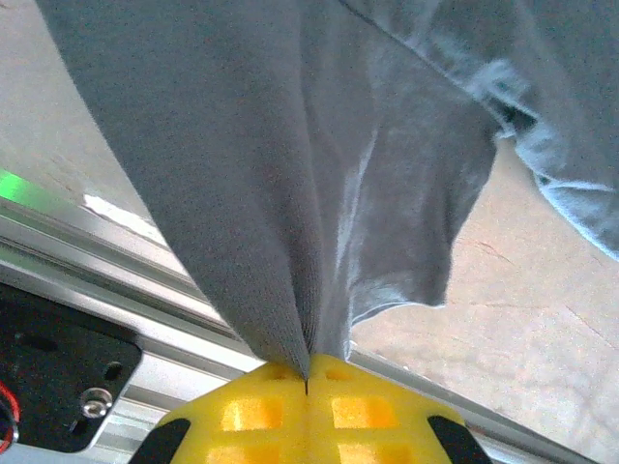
I want the one farther from the camera, the surface at x=362, y=15 or the surface at x=550, y=199.
The surface at x=550, y=199 is further away.
What's the depth of the surface at x=109, y=198 in this frame? Answer in inches.
I'd say 6.5 inches.
Is it more than 10 inches from the camera to the surface at x=419, y=240? True or false?
false
What's the distance from my viewpoint to the surface at x=500, y=182? Answer in inches.
The camera is 8.5 inches from the surface at x=500, y=182.
Which has the larger distance to the camera, the surface at x=350, y=119 or the surface at x=371, y=284?
The surface at x=371, y=284 lies farther out.
What's the 3D distance the surface at x=419, y=240 to the surface at x=362, y=15? Answer in inches.
Estimated: 4.5 inches.
